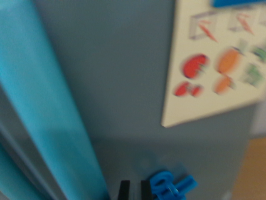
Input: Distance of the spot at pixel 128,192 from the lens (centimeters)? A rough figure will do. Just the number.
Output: 13
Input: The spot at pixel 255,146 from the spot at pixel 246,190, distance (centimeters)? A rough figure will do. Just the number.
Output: 9
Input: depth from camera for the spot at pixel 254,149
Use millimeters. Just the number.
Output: 463
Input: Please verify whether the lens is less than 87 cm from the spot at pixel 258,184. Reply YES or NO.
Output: YES
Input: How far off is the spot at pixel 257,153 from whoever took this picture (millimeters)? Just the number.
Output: 458
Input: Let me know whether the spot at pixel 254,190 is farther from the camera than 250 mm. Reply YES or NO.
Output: YES
